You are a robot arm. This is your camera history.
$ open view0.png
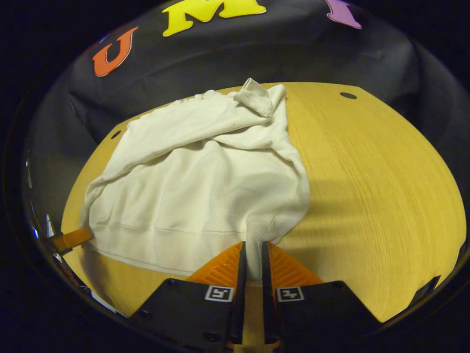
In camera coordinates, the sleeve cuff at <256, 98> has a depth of 25 centimeters.
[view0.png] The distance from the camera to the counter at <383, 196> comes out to 13 centimeters.
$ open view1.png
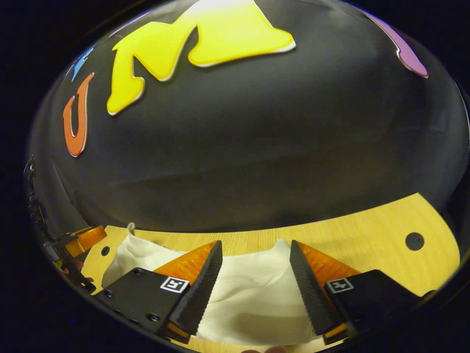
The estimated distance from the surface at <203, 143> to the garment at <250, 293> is 28 centimeters.
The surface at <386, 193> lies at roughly 22 centimeters from the camera.
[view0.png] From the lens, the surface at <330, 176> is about 17 centimeters away.
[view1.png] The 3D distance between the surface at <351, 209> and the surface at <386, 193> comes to 10 centimeters.
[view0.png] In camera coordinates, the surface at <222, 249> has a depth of 14 centimeters.
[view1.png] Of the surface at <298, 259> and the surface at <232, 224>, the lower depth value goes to the surface at <298, 259>.
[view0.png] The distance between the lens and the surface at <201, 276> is 8 centimeters.
